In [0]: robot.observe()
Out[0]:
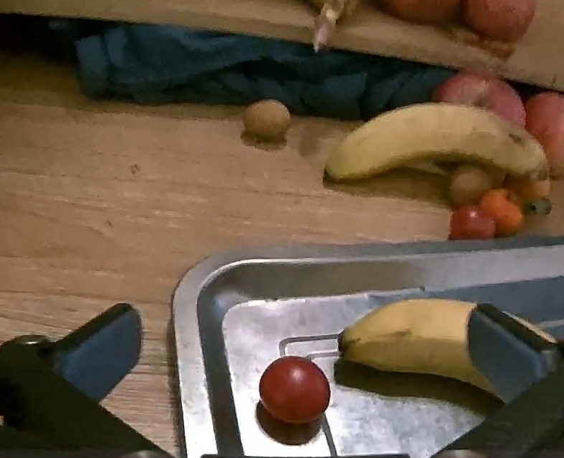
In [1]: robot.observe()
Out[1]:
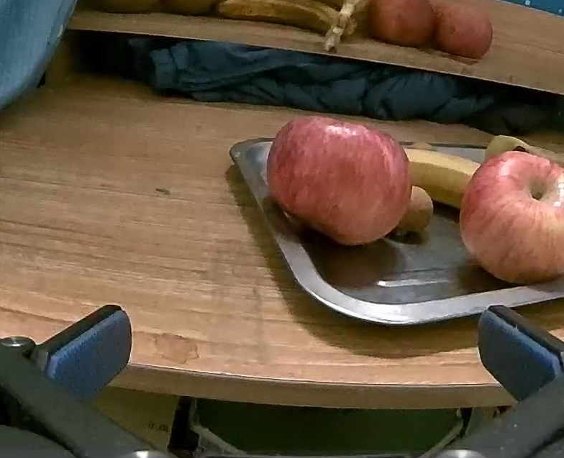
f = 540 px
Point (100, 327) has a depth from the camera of 11.8cm.
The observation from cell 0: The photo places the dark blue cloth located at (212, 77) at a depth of 35.3cm.
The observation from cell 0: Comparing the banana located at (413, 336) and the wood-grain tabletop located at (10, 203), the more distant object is the wood-grain tabletop.
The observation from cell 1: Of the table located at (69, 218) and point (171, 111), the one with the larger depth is point (171, 111).
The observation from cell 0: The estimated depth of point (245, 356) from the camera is 21.4cm.
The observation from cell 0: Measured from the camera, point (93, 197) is 27.3cm away.
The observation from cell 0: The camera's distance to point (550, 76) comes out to 36.8cm.
